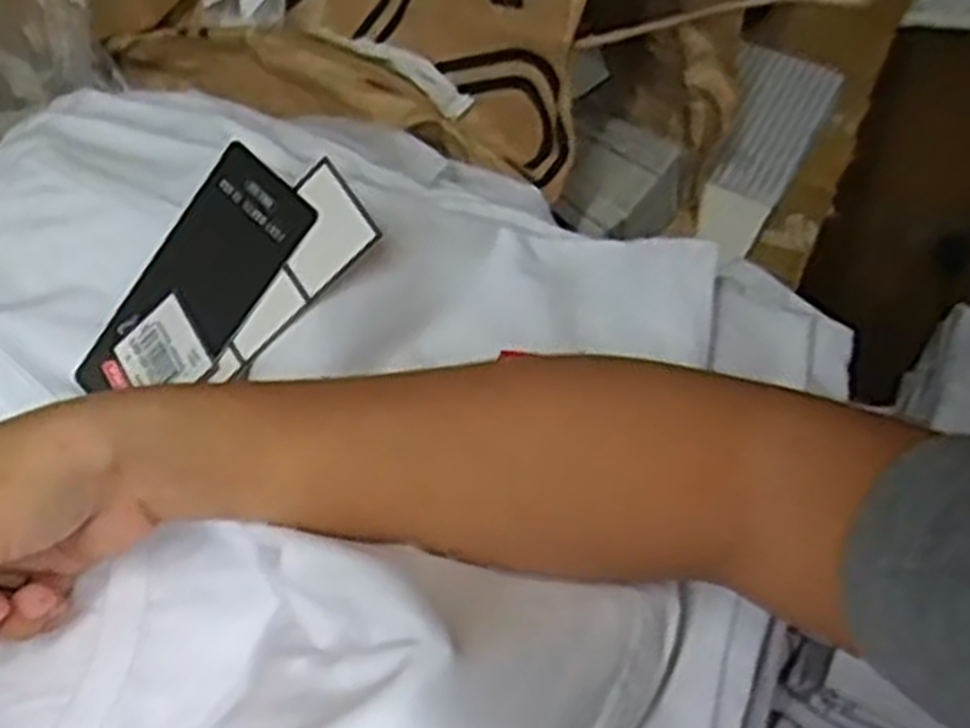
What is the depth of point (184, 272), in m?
0.380
